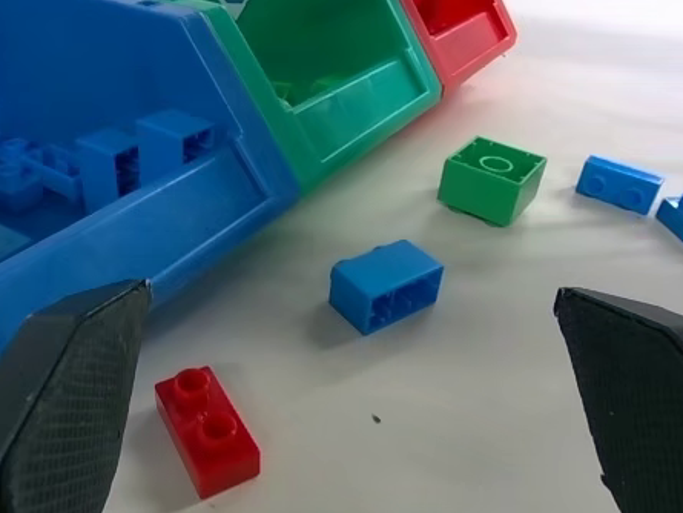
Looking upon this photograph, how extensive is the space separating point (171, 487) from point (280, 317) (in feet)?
0.217

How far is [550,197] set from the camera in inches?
10.84

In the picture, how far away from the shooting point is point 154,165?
187 mm

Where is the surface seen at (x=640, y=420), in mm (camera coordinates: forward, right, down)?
(79, 39, 21)

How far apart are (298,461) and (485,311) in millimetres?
87

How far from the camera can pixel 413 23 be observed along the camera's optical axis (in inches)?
10.97

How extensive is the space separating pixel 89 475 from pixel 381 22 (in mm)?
245

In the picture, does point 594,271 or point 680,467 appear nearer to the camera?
point 680,467

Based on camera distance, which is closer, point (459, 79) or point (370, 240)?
point (370, 240)

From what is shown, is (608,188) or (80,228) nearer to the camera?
(80,228)

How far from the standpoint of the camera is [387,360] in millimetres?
180

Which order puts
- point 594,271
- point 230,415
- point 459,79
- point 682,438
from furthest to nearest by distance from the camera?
point 459,79 > point 594,271 > point 230,415 > point 682,438

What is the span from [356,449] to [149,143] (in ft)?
0.358

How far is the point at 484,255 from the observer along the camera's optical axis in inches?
9.14

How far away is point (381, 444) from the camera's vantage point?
154 millimetres

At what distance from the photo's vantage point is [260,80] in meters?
0.195

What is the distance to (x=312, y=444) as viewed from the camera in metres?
0.152

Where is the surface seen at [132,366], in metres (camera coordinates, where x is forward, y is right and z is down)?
(0.095, -0.033, 0.018)

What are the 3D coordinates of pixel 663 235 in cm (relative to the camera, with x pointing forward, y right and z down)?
(25.5, 13.3, -0.8)

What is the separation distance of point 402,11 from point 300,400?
0.623 ft

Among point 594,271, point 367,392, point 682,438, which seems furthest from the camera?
point 594,271

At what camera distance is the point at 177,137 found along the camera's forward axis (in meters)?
0.176

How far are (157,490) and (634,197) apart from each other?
0.747ft
